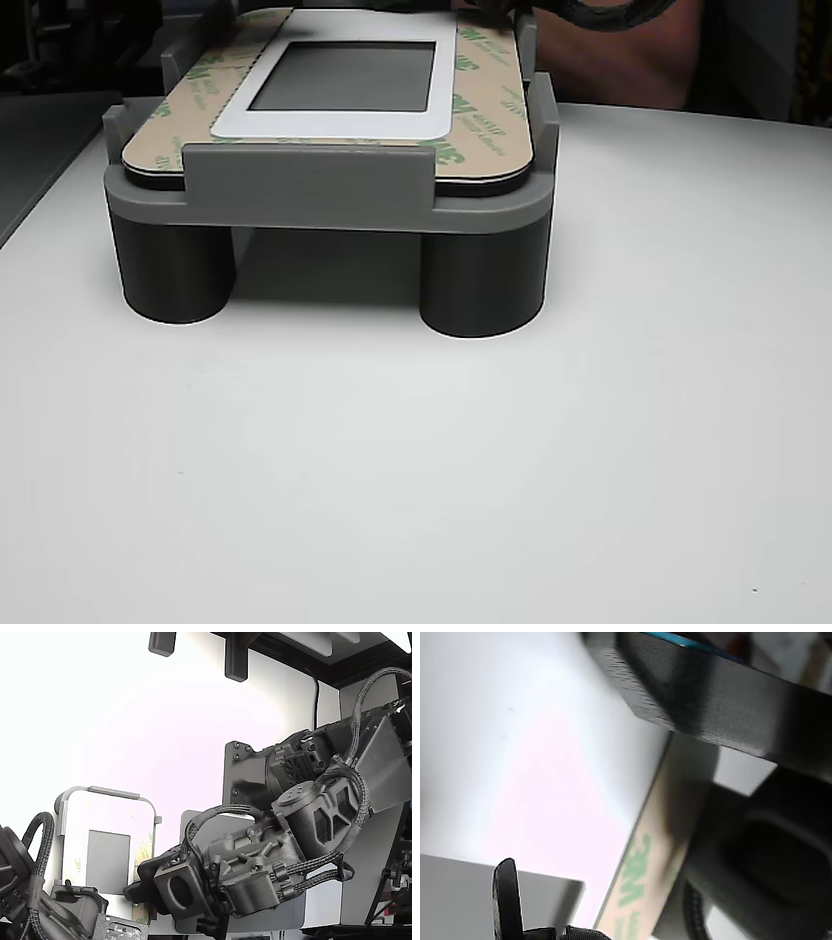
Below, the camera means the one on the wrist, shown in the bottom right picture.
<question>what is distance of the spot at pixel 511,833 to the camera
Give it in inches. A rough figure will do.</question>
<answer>~7 in</answer>
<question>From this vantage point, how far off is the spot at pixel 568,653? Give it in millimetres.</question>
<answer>~163 mm</answer>
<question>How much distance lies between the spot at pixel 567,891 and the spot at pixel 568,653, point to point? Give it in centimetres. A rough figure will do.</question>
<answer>~7 cm</answer>
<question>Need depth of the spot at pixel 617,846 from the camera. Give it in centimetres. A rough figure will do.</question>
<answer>~20 cm</answer>
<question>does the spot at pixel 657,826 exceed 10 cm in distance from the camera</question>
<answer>Yep</answer>
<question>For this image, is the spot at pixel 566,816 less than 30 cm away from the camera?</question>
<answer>Yep</answer>
